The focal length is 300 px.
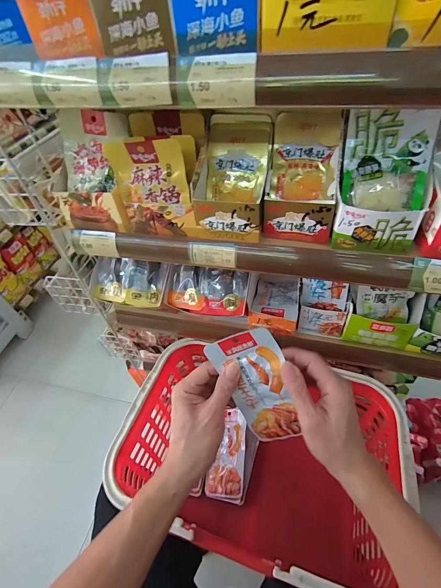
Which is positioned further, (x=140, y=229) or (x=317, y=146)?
(x=140, y=229)

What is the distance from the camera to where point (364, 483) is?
0.306 metres

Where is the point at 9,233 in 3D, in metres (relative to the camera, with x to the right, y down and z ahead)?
(-1.007, -0.293, 1.465)

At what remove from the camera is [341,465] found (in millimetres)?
313

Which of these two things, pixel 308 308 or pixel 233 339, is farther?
pixel 308 308

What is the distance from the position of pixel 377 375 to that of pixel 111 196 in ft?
1.911

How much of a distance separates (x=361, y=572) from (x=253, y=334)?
50.5 centimetres

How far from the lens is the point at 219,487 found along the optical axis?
62.1 centimetres

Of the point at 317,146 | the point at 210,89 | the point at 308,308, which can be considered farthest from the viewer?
the point at 308,308

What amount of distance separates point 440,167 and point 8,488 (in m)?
1.758

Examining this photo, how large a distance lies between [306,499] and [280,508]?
0.054 metres

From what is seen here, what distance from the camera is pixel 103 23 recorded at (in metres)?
0.247

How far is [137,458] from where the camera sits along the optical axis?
0.545 meters

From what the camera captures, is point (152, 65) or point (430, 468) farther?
point (430, 468)

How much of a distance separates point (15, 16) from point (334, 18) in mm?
276

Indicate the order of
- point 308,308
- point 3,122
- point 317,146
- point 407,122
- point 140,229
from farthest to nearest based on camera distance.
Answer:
1. point 3,122
2. point 308,308
3. point 140,229
4. point 317,146
5. point 407,122

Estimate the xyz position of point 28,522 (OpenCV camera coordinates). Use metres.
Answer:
(-0.762, 0.900, 1.293)

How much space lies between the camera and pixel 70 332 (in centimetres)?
157.9

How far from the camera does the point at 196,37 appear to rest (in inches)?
9.33

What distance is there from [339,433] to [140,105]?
371 mm

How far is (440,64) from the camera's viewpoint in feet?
0.689

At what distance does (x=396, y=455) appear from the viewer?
0.459 m

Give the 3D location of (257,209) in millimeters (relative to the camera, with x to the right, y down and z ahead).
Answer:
(45, -101, 350)
